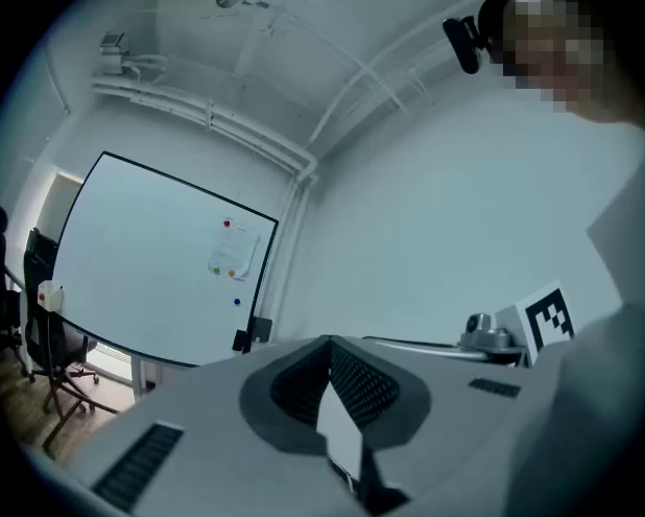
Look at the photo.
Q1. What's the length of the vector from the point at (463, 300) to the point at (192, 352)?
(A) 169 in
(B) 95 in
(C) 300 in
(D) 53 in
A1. (D)

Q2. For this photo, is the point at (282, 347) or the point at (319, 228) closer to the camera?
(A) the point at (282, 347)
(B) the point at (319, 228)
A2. (A)

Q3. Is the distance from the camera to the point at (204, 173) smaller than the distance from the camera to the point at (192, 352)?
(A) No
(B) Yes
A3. (A)

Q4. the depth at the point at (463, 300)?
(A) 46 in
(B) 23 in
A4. (B)

